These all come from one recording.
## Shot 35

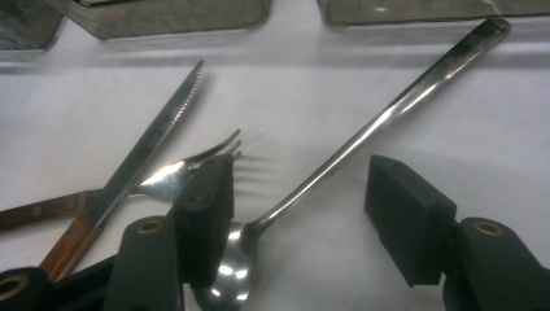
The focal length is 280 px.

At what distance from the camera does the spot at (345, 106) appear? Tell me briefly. Approximately 0.130 m.
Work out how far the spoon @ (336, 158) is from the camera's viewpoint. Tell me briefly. Close to 0.123 m.
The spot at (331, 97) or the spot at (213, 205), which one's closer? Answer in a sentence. The spot at (213, 205) is closer.
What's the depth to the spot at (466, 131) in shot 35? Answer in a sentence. It's 0.109 m away.
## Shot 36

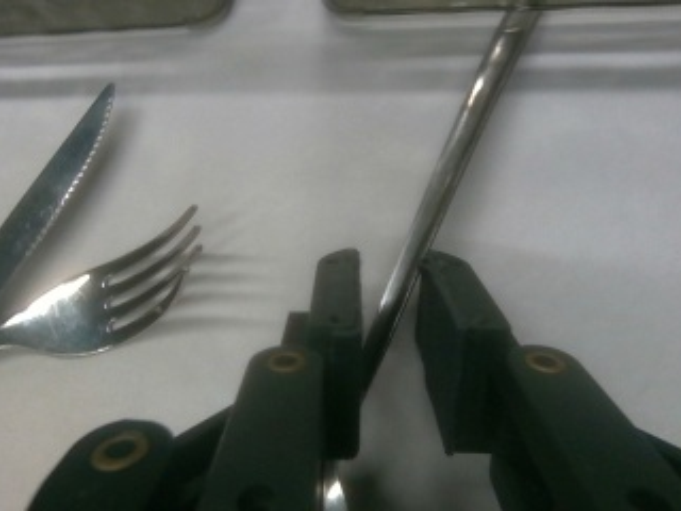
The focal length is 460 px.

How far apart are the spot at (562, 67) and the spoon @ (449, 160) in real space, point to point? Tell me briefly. Roughly 0.040 m in a straight line.
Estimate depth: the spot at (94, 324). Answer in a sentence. It's roughly 0.126 m from the lens.
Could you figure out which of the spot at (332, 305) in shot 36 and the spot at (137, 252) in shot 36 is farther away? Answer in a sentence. It's the spot at (137, 252) in shot 36.
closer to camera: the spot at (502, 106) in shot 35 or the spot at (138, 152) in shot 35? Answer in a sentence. The spot at (502, 106) in shot 35 is nearer.
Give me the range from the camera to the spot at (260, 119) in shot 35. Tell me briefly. 0.144 m or so.
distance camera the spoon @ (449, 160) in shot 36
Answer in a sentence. That's 0.121 m.
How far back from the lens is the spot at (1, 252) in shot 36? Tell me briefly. Somewhere near 0.132 m.
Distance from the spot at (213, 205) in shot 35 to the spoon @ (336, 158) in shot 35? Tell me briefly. roughly 0.067 m
